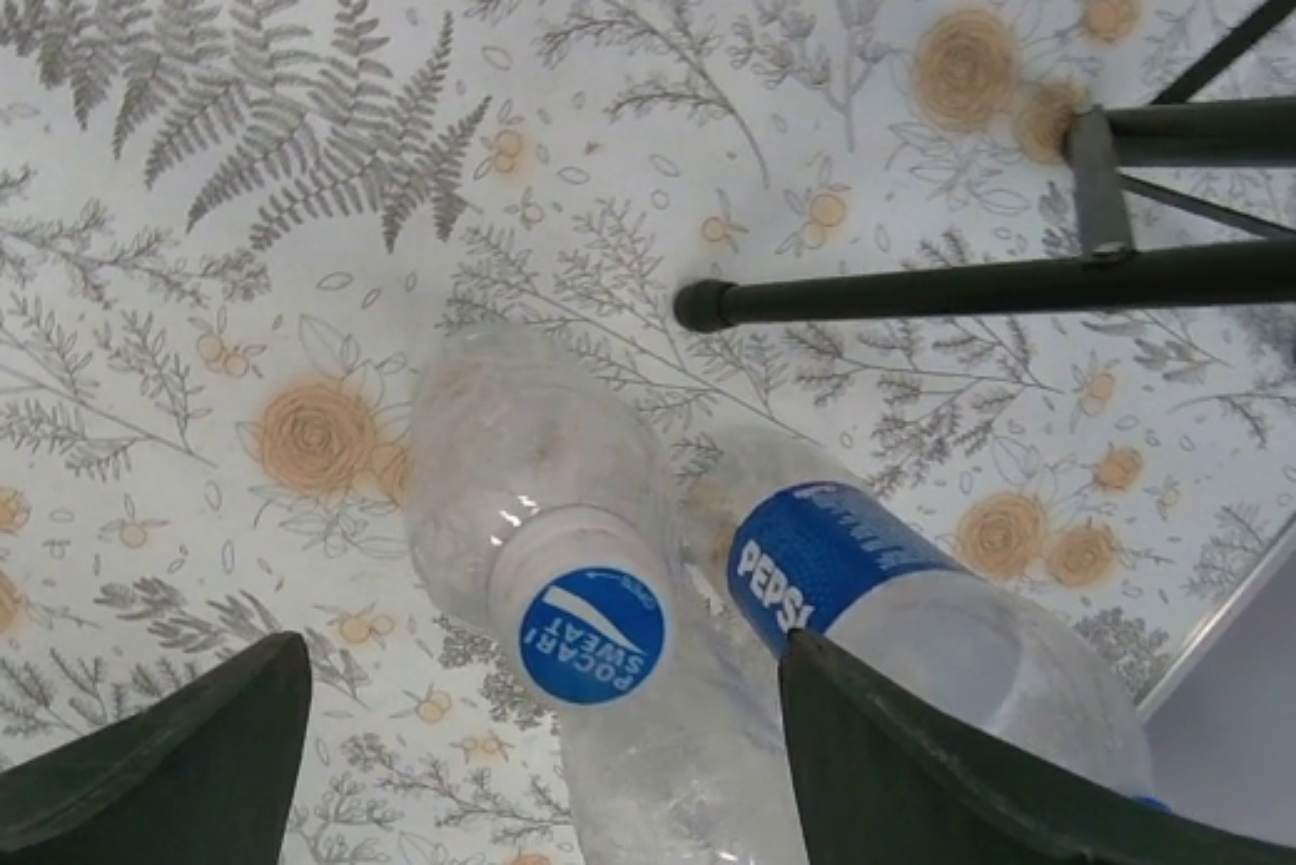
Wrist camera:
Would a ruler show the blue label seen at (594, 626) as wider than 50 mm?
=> Nope
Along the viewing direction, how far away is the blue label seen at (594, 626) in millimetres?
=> Approx. 161 mm
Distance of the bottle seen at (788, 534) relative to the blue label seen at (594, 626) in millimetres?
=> Approx. 147 mm
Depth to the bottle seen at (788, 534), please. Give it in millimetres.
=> Approx. 293 mm
